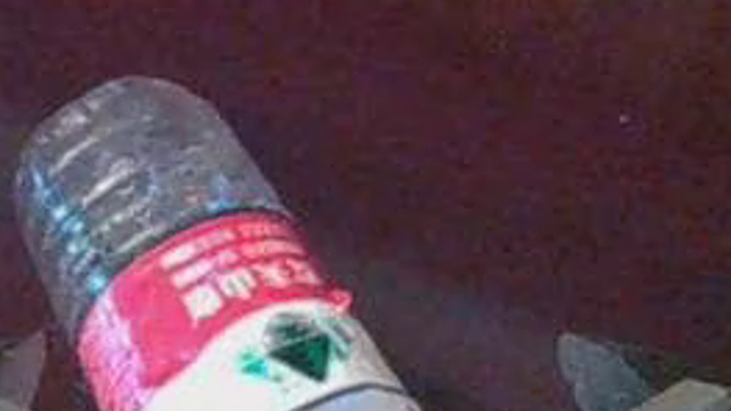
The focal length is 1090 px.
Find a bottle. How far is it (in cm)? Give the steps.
Position in the image: (198, 312)
Edges: (89, 378), (302, 242)
Size in pixels = sqrt((302 - 89)^2 + (378 - 242)^2) = 253 px
True size ≈ 6.0 cm
Distance = focal length * true size / size in pixels = 1090 * 6.0 / 253 = 25.8 cm
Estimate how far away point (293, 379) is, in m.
0.226
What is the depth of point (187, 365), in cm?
23.4
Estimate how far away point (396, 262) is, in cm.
33.7
